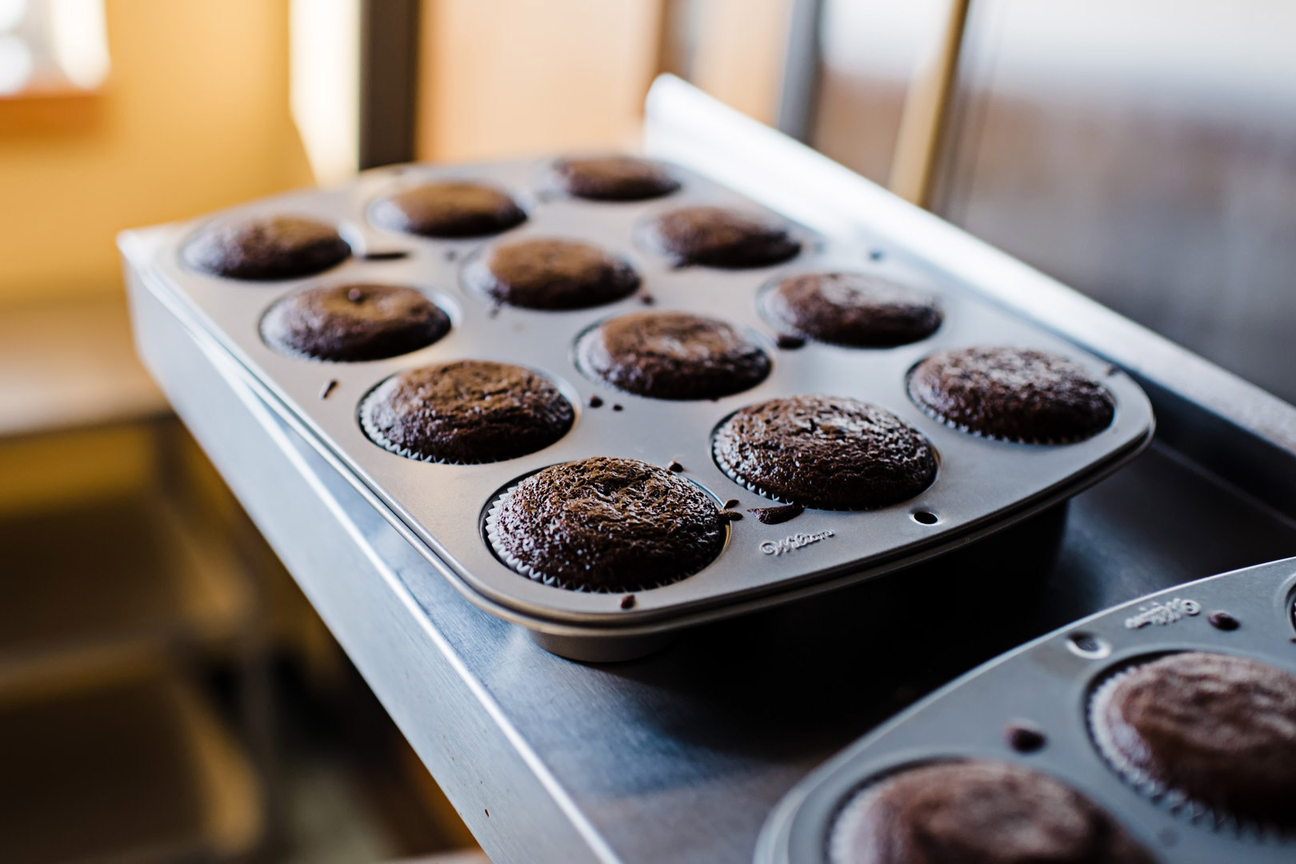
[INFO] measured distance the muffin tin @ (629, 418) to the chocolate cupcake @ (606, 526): 0.089m
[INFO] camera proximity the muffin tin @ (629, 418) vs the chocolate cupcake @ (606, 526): the chocolate cupcake
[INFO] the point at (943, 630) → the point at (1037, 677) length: 0.070m
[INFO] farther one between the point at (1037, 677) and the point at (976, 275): the point at (976, 275)
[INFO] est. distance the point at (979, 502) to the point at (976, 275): 0.215m
